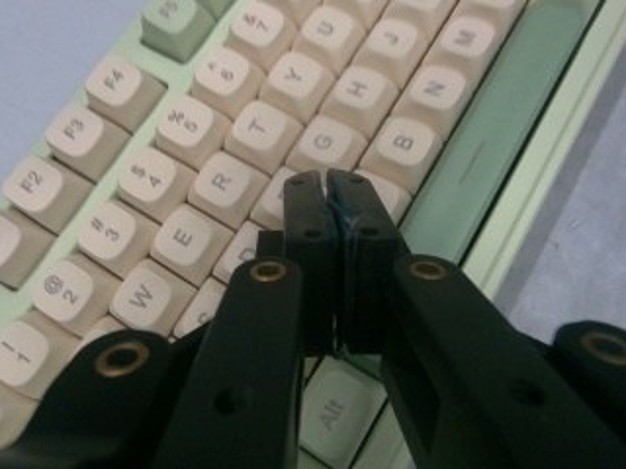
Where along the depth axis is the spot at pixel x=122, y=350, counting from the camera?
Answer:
6.3 cm.
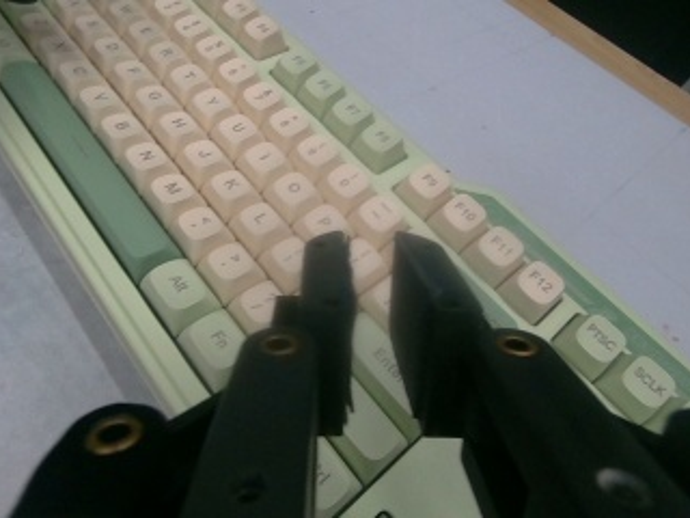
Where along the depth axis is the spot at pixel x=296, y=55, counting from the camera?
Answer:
21.6 cm.
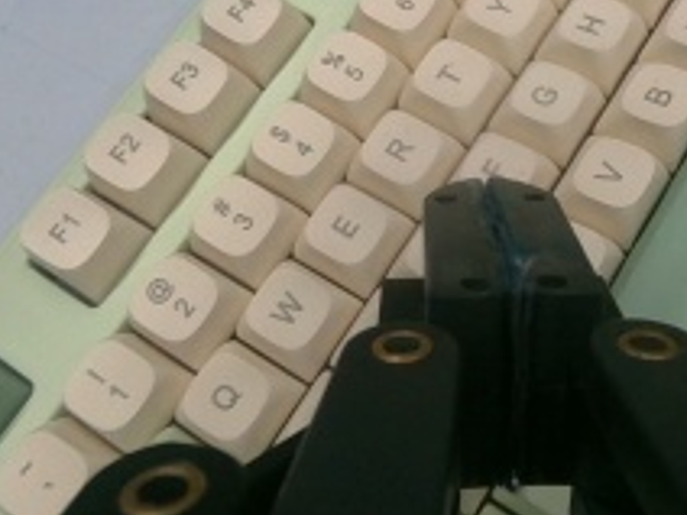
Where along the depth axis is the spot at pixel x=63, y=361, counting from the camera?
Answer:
14.3 cm.
